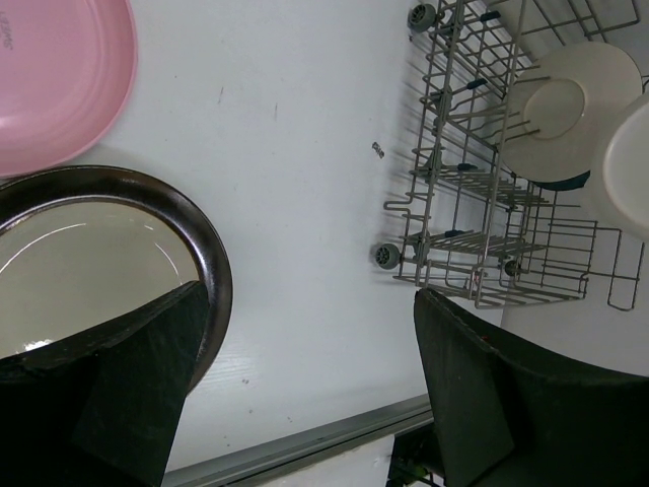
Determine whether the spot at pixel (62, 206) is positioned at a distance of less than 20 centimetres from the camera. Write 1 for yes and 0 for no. 0
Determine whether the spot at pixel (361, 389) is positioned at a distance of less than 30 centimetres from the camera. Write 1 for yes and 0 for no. 0
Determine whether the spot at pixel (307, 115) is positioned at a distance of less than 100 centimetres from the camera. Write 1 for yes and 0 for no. 1
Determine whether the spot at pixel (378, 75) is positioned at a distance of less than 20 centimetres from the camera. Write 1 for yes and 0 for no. 0
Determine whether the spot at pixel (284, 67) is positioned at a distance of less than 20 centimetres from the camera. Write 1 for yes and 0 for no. 0
